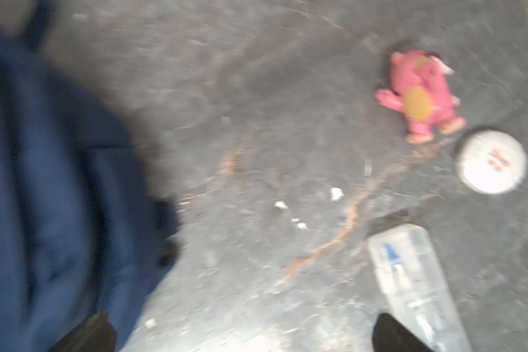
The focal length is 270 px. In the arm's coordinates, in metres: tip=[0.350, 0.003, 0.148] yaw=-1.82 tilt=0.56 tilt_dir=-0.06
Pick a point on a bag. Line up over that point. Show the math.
Bag: pixel (25, 229)
Where the gripper would land: (259, 248)
Gap right in the image: about -0.126 m
Gap up in the image: about 0.025 m
Image right, in the arm's axes = (cos(yaw), sin(yaw)) = (cos(-1.82), sin(-1.82)) = (-0.247, -0.969)
Image up, in the arm's axes = (-sin(yaw), cos(yaw)) = (0.969, -0.247)
Move = gap right * image right + gap up * image up = -0.126 * (-0.247, -0.969) + 0.025 * (0.969, -0.247) = (0.055, 0.116) m
Goal = tip + move = (0.350, 0.003) + (0.055, 0.116) = (0.405, 0.119) m
Distance to move = sqrt(0.055^2 + 0.116^2) = 0.128 m
Already lined up (within 0.02 m)? 0.128 >= 0.02, so no
